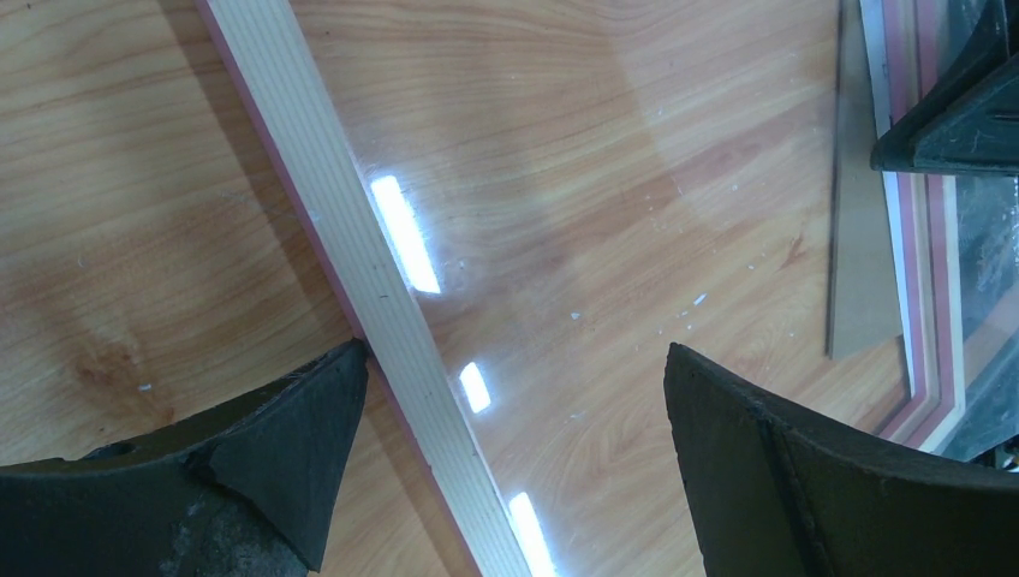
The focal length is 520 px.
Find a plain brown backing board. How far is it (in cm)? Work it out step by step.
Pixel: (864, 323)
Edges: (865, 48), (865, 348)
Apparent span = 348 - 48 = 300 px
Real span: about 17.1 cm
Distance = focal length * real span / apparent span = 520 * 17.1 / 300 = 29.6 cm
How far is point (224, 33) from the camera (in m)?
0.120
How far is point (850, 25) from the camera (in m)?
0.266
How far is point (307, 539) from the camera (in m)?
0.106
